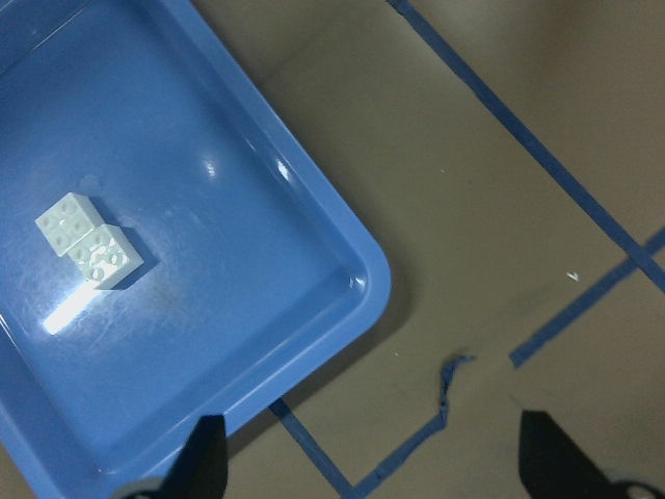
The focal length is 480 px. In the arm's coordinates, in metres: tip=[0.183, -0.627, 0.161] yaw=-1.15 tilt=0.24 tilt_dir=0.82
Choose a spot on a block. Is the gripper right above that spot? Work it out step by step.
Block: at (73, 217)
Going straight down, the gripper lands at: (377, 368)
Error right in the picture ~ -0.198 m
Error up in the picture ~ 0.102 m
Picture right, in the arm's axes = (cos(yaw), sin(yaw)) = (cos(-1.15), sin(-1.15)) = (0.408, -0.913)
Picture up, in the arm's axes = (-sin(yaw), cos(yaw)) = (0.913, 0.408)
Move = error right * picture right + error up * picture up = -0.198 * (0.408, -0.913) + 0.102 * (0.913, 0.408) = (0.012, 0.222) m
Goal = tip + move = (0.183, -0.627) + (0.012, 0.222) = (0.195, -0.405) m
Length of the move = sqrt(0.012**2 + 0.222**2) = 0.222 m
Lined up (within 0.02 m)? 0.222 >= 0.02, so no
